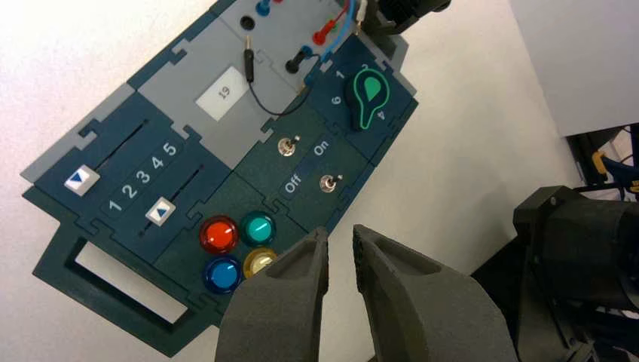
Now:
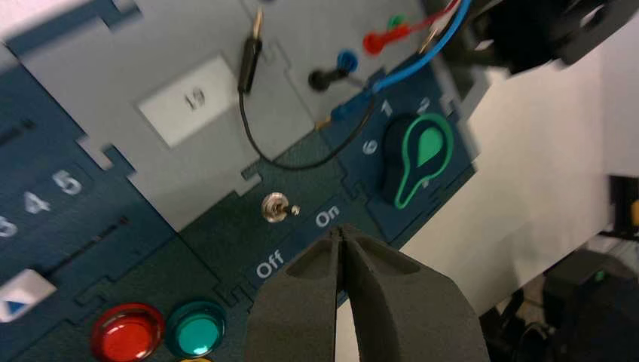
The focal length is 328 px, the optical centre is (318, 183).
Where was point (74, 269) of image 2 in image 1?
[182, 197]
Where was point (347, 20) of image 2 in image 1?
[299, 28]
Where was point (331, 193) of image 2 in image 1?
[320, 133]
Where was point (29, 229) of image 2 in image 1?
[156, 176]
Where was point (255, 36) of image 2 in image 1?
[248, 49]
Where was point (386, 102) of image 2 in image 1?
[339, 71]
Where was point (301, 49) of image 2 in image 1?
[276, 51]
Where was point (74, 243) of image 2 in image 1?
[179, 182]
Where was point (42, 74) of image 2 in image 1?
[147, 94]
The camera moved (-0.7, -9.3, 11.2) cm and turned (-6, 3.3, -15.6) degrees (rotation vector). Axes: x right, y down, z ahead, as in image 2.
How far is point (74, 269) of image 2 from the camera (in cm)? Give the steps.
Same point in image 1: (182, 197)
Lens distortion: small
Corrected for the turn = (182, 197) rotated by (6, -3.3, 15.6) degrees = (164, 122)
Parallax in y = 122 - 269 = -147 px
Pixels from centre = 122 - 183 = -61 px
Depth = (focal length × move down - pixels from centre × move ahead) / parallax = (328 × (-9.3) - (-61) × 11.2) / (-147) = (-3050.4 - (-683.2)) / (-147) = -2367.2 / (-147) = 16.1 cm
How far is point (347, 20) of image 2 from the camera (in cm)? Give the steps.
Same point in image 1: (299, 28)
Lens distortion: small
Corrected for the turn = (299, 28) rotated by (6, -3.3, 15.6) degrees = (328, -18)
Parallax in y = -18 - 20 = -38 px
Pixels from centre = -18 - 183 = -201 px
Depth = (focal length × move down - pixels from centre × move ahead) / parallax = (328 × (-9.3) - (-201) × 11.2) / (-38) = (-3050.4 - (-2251.2)) / (-38) = -799.2 / (-38) = 21.0 cm
